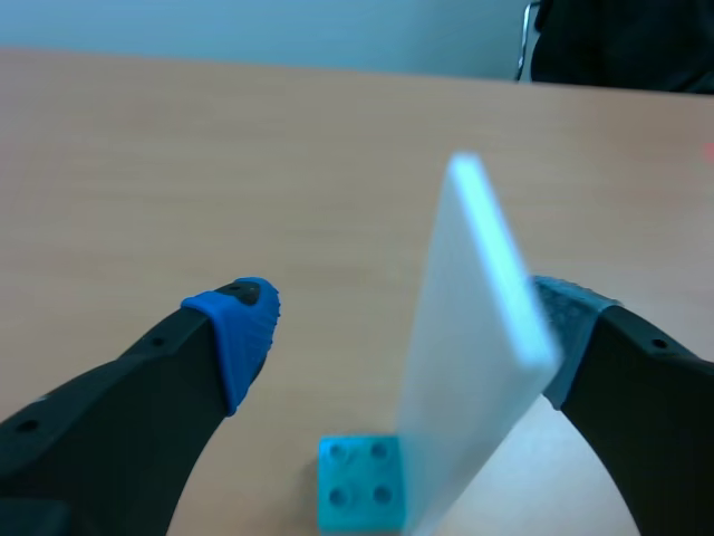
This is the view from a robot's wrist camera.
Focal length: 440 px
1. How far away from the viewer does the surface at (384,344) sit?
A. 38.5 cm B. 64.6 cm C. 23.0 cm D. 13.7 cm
C
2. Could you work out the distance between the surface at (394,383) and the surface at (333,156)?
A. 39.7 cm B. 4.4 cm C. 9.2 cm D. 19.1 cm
D
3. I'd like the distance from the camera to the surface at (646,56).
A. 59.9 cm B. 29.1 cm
A
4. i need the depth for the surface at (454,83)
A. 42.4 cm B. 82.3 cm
A
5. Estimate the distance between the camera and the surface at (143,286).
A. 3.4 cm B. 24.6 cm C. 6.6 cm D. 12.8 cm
B
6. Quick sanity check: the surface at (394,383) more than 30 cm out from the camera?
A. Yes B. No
B
